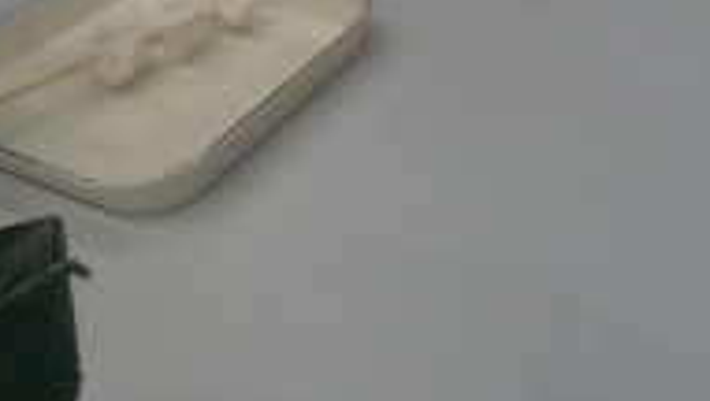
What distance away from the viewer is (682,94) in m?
0.287

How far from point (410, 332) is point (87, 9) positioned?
0.250 m

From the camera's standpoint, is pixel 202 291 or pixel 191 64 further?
pixel 191 64

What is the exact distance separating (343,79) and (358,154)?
0.165 feet

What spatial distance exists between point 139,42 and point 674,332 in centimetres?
22.8

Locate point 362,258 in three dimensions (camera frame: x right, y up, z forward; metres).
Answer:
(0.002, -0.017, 0.240)

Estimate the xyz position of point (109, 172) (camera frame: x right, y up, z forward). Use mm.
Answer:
(-85, 10, 284)

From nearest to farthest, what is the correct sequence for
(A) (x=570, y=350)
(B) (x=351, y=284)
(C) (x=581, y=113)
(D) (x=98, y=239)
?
(A) (x=570, y=350) < (B) (x=351, y=284) < (D) (x=98, y=239) < (C) (x=581, y=113)

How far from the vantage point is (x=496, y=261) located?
0.764 ft

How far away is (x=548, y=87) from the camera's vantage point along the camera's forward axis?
0.986 feet

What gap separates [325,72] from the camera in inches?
12.10

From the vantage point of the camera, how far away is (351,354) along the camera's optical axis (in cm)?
21.2

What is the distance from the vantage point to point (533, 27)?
33.7 cm

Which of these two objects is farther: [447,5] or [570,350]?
[447,5]

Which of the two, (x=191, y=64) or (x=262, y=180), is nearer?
(x=262, y=180)

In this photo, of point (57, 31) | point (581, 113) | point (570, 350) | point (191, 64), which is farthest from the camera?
point (57, 31)

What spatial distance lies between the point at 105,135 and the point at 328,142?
3.33 inches

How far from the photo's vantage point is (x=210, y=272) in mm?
243

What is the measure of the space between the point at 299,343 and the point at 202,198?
0.075 m

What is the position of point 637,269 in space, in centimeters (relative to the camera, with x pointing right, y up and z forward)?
(7.9, -1.9, 22.4)

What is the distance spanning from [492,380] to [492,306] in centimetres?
2.5

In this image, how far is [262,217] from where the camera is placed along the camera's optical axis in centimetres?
26.0

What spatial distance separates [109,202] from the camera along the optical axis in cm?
26.1
